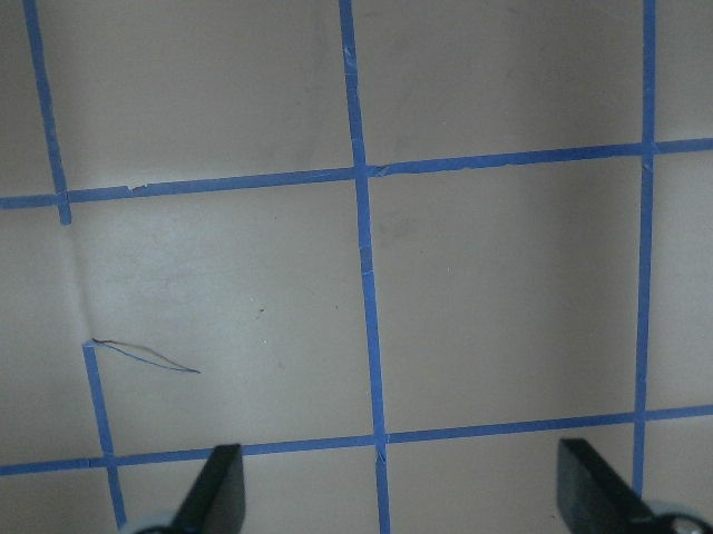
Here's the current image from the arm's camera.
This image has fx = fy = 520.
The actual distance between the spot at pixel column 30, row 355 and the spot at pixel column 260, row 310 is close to 20 cm.
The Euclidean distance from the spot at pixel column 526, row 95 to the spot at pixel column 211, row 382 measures 36 cm.
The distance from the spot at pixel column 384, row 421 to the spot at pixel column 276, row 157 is 25 cm.
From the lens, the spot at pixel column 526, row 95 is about 42 cm away.
